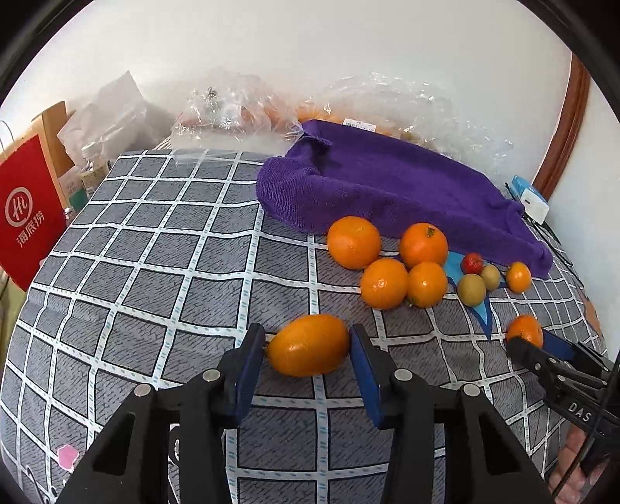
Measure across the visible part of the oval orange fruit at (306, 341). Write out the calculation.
Actual span: about 2.9 cm
Edges: (303, 315), (311, 376)
Apparent span = sqrt((311 - 303)^2 + (376 - 315)^2) = 62 px
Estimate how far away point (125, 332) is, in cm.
10.8
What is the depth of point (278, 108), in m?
0.29
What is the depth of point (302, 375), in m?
0.10
